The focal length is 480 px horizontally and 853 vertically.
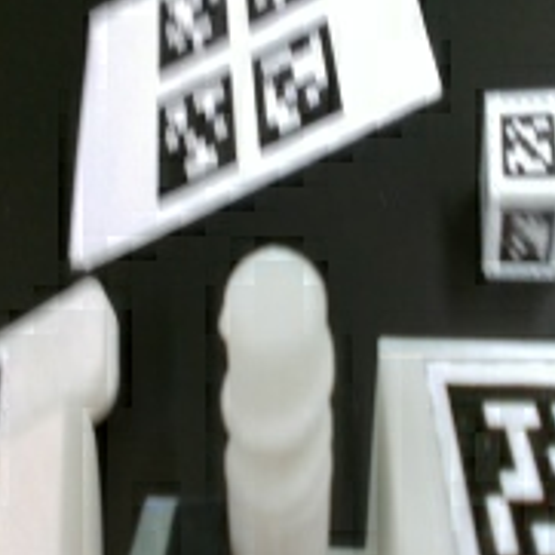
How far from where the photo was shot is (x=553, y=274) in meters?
0.201

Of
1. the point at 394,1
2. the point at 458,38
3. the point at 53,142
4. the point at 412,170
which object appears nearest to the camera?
the point at 412,170

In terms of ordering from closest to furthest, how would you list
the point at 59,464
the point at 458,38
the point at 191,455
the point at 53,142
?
the point at 59,464
the point at 191,455
the point at 458,38
the point at 53,142

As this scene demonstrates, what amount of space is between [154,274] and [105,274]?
0.030 meters

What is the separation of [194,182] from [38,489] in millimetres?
121

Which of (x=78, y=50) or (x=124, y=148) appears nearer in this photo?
(x=124, y=148)

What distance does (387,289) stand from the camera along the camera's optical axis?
0.720 ft

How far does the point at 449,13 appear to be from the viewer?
269mm

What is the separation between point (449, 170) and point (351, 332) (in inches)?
2.68

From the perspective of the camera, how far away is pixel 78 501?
0.655ft

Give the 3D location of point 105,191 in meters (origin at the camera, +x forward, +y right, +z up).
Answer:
(0.289, -0.102, 0.029)

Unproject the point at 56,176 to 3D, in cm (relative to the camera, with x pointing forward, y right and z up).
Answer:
(30.6, -13.8, 3.6)

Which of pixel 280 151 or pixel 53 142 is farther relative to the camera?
pixel 53 142

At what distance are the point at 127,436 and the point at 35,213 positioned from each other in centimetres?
12.4

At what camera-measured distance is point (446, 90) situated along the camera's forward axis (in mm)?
251

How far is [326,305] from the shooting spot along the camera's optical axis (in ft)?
0.736

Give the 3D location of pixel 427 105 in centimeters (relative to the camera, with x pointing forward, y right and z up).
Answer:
(25.0, 7.8, 5.0)

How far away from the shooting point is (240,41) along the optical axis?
1.006ft

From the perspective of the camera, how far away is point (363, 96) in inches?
10.37

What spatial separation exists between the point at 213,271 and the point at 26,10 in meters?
0.246

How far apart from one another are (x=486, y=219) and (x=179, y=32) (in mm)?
213

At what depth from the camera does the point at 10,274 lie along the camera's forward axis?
0.286 m
